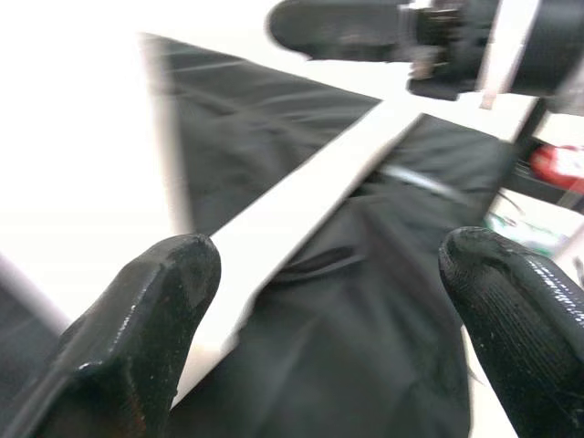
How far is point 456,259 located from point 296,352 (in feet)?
0.36

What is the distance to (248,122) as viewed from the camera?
0.31 meters

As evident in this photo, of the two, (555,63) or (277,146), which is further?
(277,146)

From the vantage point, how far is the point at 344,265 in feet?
0.71

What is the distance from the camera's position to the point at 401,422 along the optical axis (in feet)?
0.54

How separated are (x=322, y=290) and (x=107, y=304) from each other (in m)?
0.15

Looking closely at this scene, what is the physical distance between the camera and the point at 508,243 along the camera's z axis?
0.08 metres

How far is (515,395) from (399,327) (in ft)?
0.42

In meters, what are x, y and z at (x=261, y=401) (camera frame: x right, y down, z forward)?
(-0.015, 0.080, 0.160)

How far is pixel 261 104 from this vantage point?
13.24 inches

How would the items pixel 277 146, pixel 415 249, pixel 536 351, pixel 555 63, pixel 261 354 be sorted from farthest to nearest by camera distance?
pixel 277 146, pixel 415 249, pixel 261 354, pixel 555 63, pixel 536 351

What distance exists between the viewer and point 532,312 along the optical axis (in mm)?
64

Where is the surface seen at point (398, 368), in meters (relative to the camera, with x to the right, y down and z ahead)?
(0.050, 0.073, 0.180)

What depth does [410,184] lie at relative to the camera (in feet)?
0.93

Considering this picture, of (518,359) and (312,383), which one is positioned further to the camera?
(312,383)

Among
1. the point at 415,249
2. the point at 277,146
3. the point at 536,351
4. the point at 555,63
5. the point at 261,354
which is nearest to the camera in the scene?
the point at 536,351

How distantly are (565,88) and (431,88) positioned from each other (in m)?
0.05

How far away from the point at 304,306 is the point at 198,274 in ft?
0.38

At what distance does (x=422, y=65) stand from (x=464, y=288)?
10.3 cm

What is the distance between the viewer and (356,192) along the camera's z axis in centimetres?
26.6

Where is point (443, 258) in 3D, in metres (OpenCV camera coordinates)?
(0.040, 0.011, 0.100)

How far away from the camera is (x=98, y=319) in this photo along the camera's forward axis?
0.198ft

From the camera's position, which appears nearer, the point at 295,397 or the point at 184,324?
the point at 184,324
